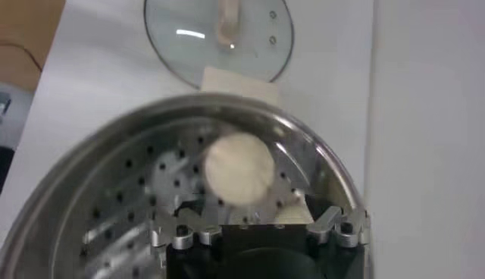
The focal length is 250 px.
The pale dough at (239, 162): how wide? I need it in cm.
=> 7.3 centimetres wide.
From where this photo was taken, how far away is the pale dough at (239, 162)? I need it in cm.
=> Looks like 25.3 centimetres.
